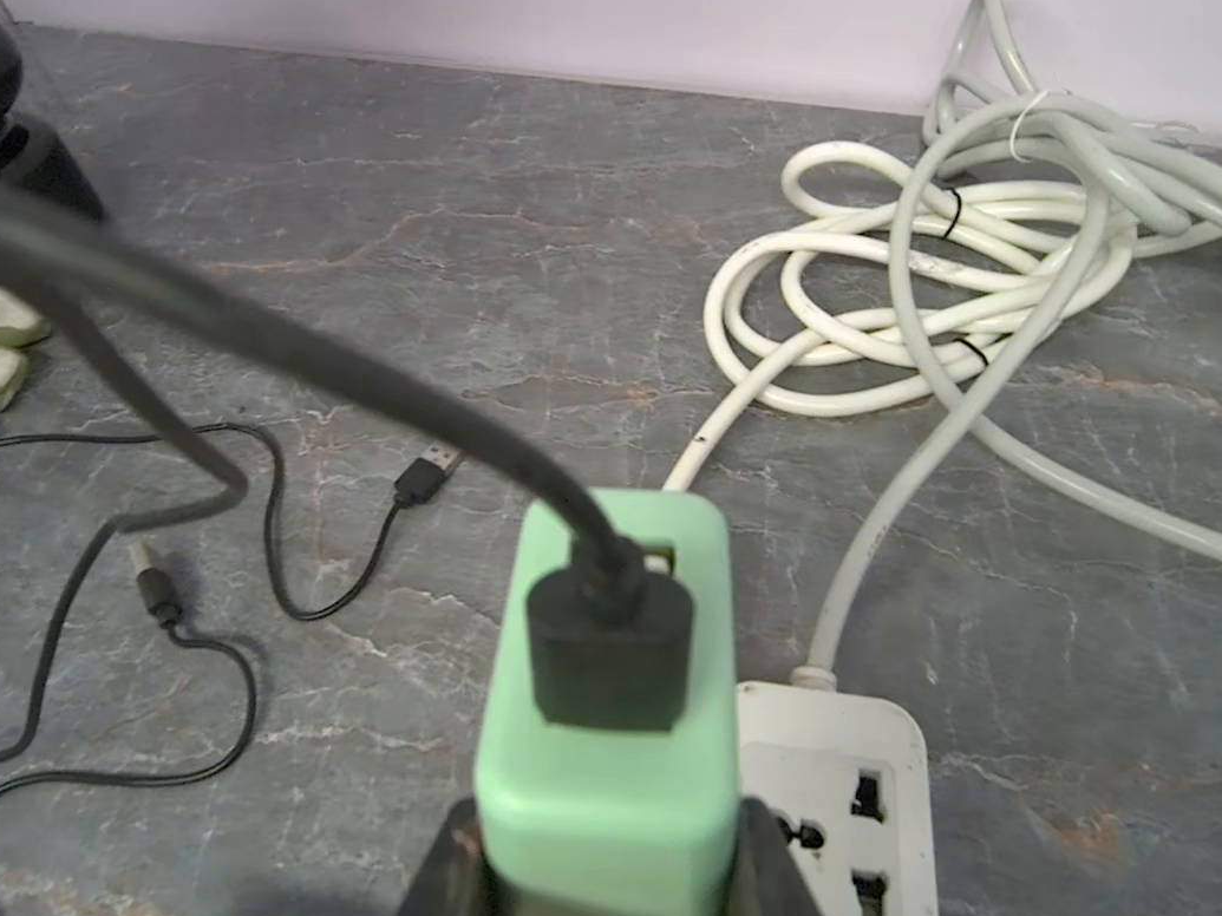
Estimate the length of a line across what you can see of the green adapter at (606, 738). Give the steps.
Physical size: about 2.4 cm
Endpoints: (484, 726), (735, 751)
Apparent size = sqrt((735 - 484)^2 + (751 - 726)^2) = 252 px
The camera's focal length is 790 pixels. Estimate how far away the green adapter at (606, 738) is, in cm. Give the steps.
Distance from the camera = focal length * physical size / apparent size = 790 * 2.4 / 252 = 7.5 cm
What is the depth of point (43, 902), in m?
0.21
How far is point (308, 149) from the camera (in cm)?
45.3
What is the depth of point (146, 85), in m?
0.54
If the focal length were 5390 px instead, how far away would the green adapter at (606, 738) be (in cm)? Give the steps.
Distance from the camera = focal length * physical size / apparent size = 5390 * 2.4 / 252 = 51.3 cm
